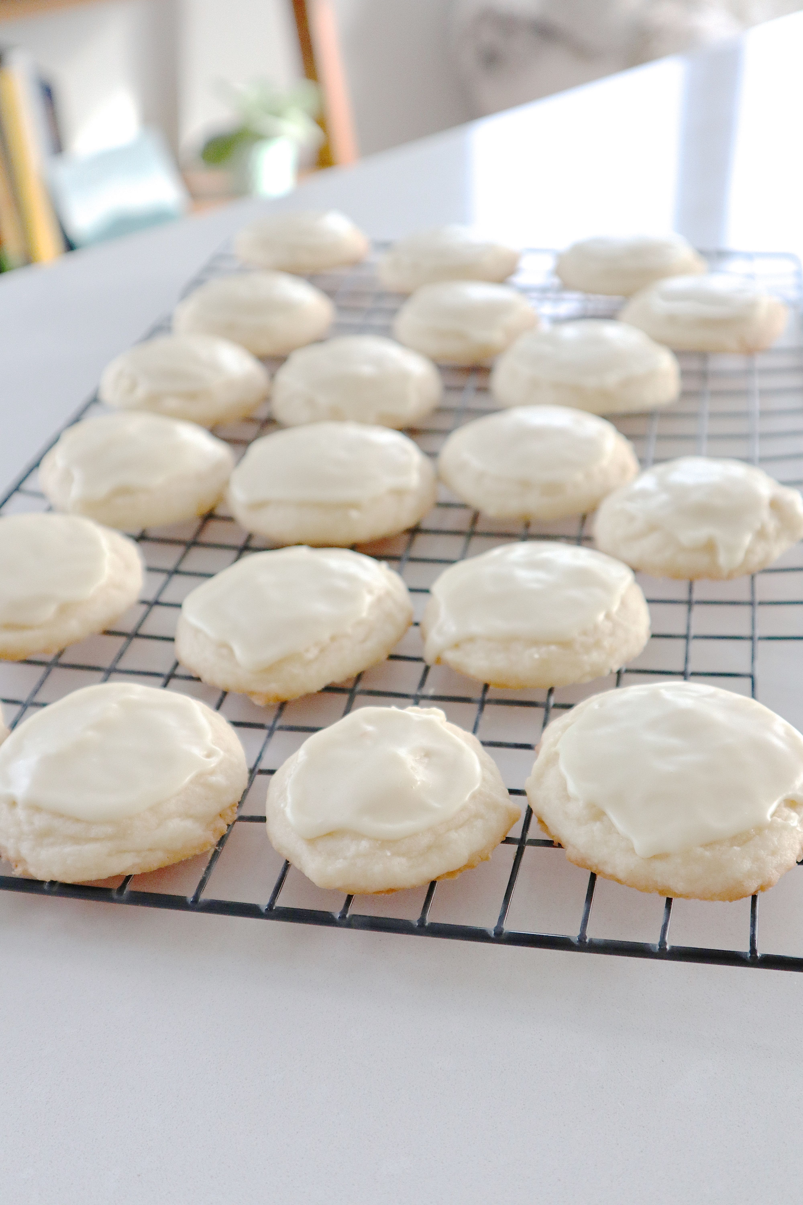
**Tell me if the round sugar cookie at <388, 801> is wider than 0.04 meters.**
Yes

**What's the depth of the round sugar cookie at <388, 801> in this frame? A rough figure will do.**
0.43 meters

